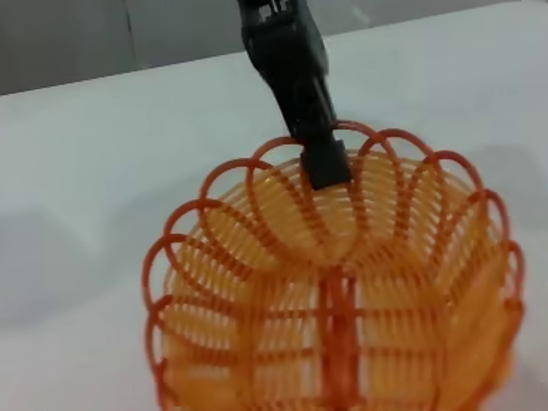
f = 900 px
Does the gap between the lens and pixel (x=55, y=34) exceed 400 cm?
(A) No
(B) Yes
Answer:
(A) No
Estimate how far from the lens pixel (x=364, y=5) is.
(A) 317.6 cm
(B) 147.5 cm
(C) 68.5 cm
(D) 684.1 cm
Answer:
(B) 147.5 cm
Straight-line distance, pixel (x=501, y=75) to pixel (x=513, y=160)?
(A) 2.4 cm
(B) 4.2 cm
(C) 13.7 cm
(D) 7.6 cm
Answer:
(C) 13.7 cm
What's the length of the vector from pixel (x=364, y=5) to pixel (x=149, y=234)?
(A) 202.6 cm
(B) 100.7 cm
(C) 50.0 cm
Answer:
(B) 100.7 cm
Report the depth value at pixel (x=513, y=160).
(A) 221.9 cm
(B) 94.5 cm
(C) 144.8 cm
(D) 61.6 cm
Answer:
(D) 61.6 cm
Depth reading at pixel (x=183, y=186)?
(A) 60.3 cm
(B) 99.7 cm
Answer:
(A) 60.3 cm
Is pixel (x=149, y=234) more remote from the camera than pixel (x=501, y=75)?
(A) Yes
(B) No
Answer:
(B) No
